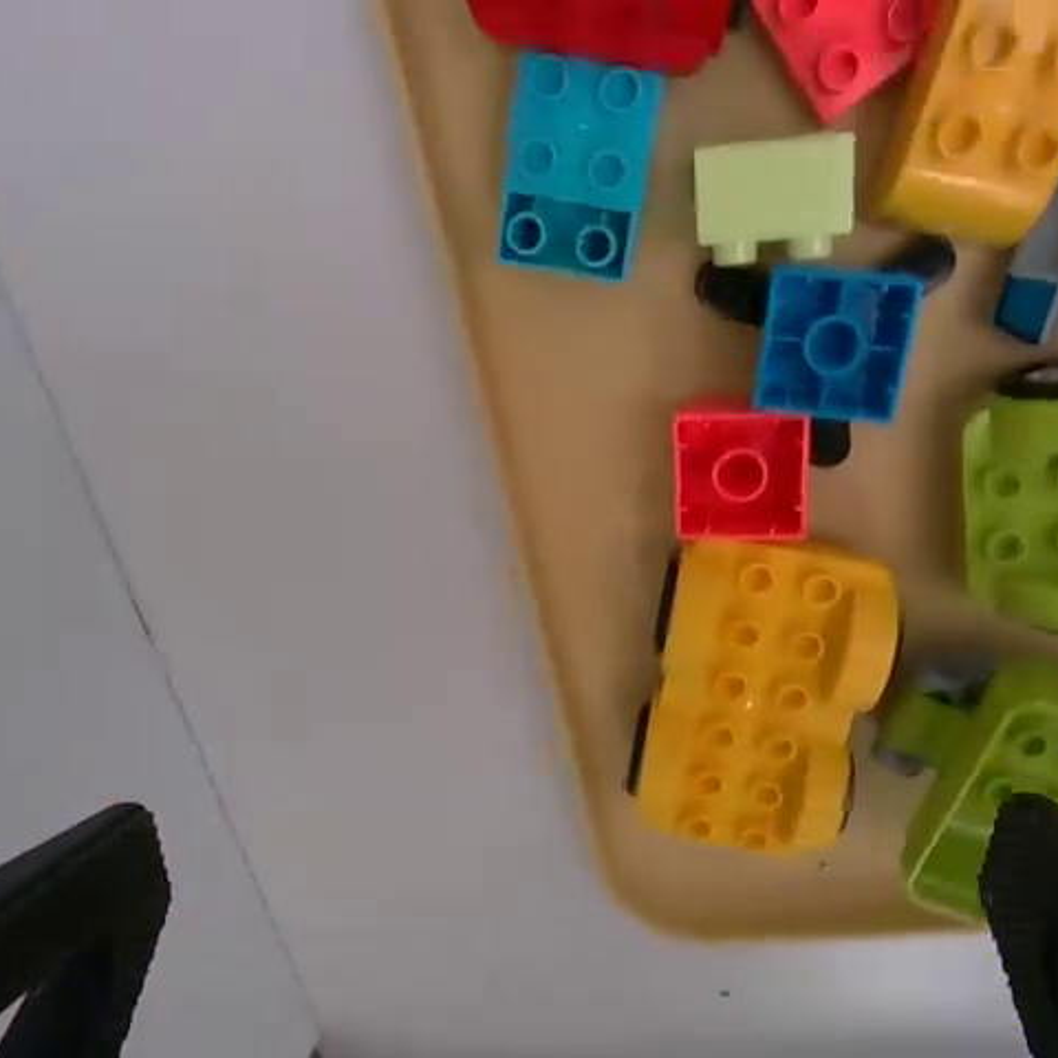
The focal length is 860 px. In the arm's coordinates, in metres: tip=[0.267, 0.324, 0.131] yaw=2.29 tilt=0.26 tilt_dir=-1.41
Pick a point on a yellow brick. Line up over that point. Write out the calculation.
Yellow brick: at (1003, 111)
Going straight down, the gripper lands at: (692, 509)
Error right in the picture ≈ 0.060 m
Error up in the picture ≈ 0.090 m
Picture right, in the arm's axes = (cos(yaw), sin(yaw)) = (cos(2.29), sin(2.29)) = (-0.659, 0.752)
Picture up, in the arm's axes = (-sin(yaw), cos(yaw)) = (-0.752, -0.659)
Move = error right * picture right + error up * picture up = 0.060 * (-0.659, 0.752) + 0.090 * (-0.752, -0.659) = (-0.107, -0.014) m
Target = tip + move = (0.267, 0.324) + (-0.107, -0.014) = (0.160, 0.310) m
Distance to move = sqrt((-0.107)^2 + (-0.014)^2) = 0.108 m
Lined up before moving (within 0.02 m)? 0.108 >= 0.02, so no
